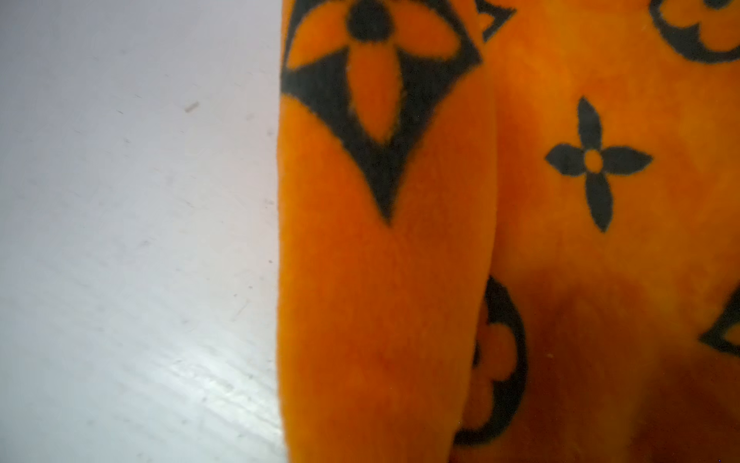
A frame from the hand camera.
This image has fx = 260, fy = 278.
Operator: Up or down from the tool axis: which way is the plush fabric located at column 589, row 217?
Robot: Up.
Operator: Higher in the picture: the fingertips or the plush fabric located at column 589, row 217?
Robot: The plush fabric located at column 589, row 217.
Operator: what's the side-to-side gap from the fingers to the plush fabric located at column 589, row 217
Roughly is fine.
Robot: Right 10 centimetres.
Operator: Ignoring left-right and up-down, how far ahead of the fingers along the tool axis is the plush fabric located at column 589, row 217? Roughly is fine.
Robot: 4 centimetres.
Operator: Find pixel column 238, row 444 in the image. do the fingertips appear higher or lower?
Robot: Higher.
